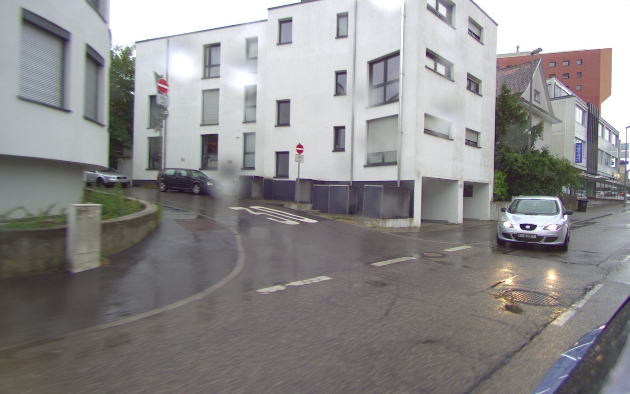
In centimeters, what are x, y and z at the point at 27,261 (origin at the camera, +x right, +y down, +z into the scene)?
(-443, 102, 510)

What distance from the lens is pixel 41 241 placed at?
522 cm

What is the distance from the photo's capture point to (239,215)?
11.7 meters

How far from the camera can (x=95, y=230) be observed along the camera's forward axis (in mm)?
5630

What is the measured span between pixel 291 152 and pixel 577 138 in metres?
32.1

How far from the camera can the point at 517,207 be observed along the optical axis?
455 inches

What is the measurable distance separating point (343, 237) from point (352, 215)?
372 centimetres

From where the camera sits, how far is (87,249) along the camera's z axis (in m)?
5.53

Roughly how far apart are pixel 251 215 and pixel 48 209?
18.9 feet

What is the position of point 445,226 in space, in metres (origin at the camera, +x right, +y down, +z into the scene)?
(5.96, 1.39, 14.44)

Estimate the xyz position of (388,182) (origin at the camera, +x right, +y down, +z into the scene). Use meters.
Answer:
(3.60, -0.50, 14.98)

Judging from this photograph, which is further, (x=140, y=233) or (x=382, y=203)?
(x=382, y=203)

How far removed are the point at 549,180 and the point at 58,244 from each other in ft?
79.7

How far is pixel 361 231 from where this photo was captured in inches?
418

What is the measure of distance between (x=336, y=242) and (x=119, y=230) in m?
5.12

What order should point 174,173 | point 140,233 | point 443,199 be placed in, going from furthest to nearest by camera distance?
point 174,173, point 443,199, point 140,233

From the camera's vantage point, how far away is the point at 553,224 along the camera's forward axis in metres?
9.07

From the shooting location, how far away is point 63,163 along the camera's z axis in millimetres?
8230

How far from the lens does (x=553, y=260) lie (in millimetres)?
7581

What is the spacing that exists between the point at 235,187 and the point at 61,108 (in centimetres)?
1216

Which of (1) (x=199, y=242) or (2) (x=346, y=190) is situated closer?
(1) (x=199, y=242)

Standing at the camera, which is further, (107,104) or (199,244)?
(107,104)

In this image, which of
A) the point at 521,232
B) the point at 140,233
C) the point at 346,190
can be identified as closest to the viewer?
the point at 140,233
